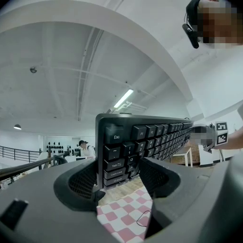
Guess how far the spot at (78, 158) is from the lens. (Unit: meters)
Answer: 1.76 metres
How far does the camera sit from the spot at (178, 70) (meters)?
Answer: 0.87 metres
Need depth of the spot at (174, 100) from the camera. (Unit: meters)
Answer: 2.52 metres
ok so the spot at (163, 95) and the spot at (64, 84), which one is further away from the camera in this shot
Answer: The spot at (163, 95)
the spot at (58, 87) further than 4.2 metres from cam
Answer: No
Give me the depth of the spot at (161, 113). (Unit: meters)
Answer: 3.02 metres
